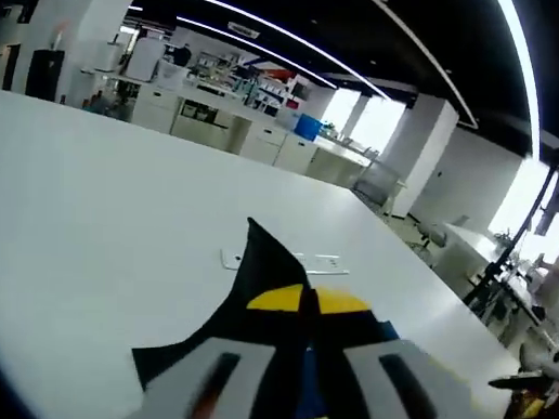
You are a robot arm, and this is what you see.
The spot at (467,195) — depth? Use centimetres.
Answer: 347.7 centimetres.
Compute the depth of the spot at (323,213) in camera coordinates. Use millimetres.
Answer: 754 millimetres.
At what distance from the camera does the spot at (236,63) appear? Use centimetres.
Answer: 529.1 centimetres.
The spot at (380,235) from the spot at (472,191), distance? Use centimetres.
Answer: 436.7 centimetres.
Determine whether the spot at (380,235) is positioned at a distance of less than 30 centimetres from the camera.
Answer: No.
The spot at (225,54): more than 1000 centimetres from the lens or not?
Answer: No.
